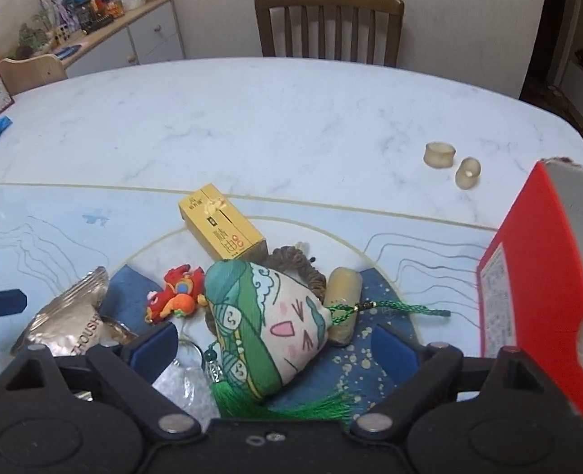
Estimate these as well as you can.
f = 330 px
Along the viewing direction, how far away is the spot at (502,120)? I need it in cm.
36.5
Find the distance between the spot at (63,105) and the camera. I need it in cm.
46.4
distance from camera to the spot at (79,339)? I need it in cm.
16.5
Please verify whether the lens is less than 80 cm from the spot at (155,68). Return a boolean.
true
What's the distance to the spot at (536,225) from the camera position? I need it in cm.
14.6
